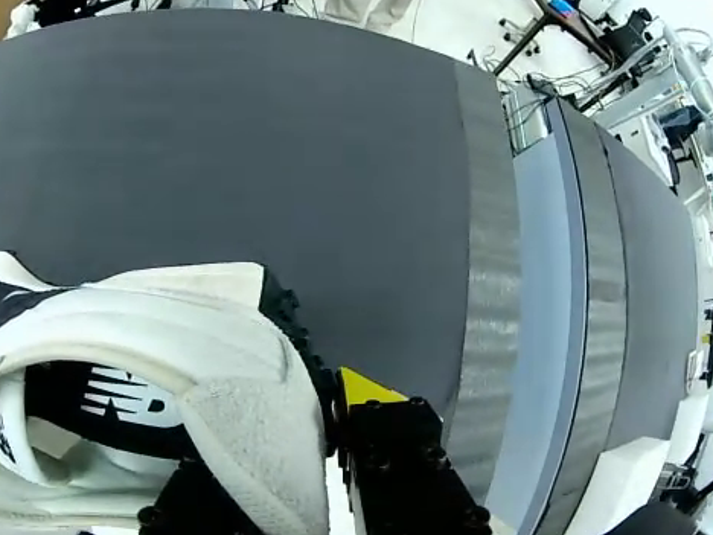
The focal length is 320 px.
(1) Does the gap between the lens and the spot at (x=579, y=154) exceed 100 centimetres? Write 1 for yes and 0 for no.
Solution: 0
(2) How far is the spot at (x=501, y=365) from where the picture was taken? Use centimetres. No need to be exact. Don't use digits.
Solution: fifty centimetres
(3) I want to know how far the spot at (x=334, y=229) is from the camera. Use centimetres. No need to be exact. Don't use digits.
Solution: forty-five centimetres
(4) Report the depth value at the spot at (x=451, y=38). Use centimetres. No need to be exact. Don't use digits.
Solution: one hundred sixty-six centimetres
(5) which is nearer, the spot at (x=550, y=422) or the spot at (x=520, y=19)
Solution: the spot at (x=550, y=422)
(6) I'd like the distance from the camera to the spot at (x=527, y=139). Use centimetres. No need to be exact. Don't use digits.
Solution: one hundred forty centimetres
